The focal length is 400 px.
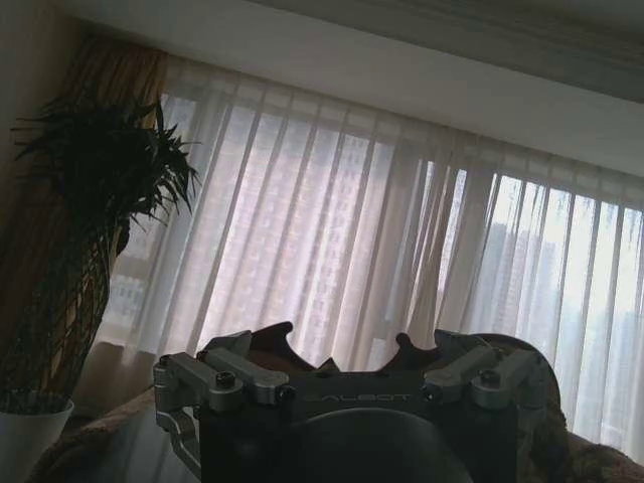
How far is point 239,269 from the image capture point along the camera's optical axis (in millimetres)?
2452

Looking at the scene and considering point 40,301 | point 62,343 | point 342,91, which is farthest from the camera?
point 342,91

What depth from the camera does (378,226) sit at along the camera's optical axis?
254.0 centimetres

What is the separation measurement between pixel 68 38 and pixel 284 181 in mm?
1509

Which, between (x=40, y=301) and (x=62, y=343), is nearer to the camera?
(x=40, y=301)

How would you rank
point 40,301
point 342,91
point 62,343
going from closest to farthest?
point 40,301
point 62,343
point 342,91

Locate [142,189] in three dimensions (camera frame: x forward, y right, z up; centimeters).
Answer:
(174.7, -80.0, 25.2)

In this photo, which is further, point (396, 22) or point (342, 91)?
point (342, 91)

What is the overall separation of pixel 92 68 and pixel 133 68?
0.788 feet

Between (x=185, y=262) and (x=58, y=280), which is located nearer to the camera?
(x=58, y=280)

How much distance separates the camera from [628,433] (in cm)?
246.1

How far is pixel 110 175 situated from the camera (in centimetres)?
167.9

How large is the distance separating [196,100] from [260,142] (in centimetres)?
50.6

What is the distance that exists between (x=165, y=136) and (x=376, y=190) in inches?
51.70

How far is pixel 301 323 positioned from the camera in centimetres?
243.3

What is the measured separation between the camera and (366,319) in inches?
96.74

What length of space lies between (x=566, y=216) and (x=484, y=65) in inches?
54.73

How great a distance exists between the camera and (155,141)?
5.175 feet

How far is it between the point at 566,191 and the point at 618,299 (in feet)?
2.556

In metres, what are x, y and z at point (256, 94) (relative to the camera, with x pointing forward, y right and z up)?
(2.606, -0.443, 1.005)

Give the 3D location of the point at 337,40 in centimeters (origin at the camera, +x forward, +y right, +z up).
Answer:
(187.3, 6.7, 97.7)

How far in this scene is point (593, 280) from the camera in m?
2.577

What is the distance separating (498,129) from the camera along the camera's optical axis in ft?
7.689
